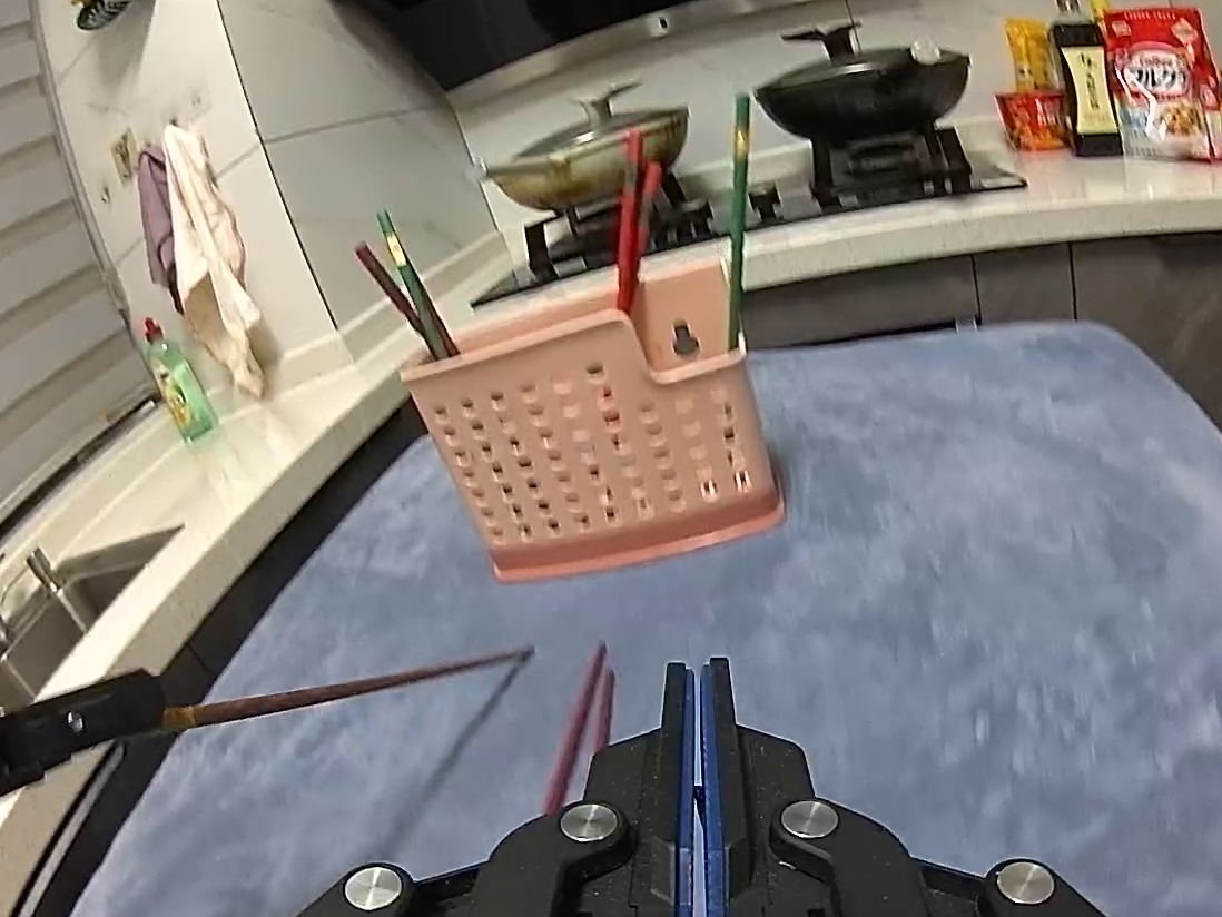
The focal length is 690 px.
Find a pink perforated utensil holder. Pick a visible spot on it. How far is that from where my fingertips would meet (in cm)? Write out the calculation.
Where the fingertips would meet: pixel (705, 706), depth: about 12.9 cm
Pink perforated utensil holder: pixel (598, 437), depth: about 36.2 cm
Forward = object depth - fingertip depth = 36.2 - 12.9 = 23.3 cm
Right of the fingertips: about -5.5 cm
Down from the fingertips: about -7.8 cm
Straight-line distance = sqrt(forward^2 + right^2 + down^2) = sqrt(23.3^2 + (-5.5)^2 + (-7.8)^2) = 25.2 cm
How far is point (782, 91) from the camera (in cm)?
79.8
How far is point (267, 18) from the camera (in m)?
0.656
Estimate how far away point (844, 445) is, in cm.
44.9
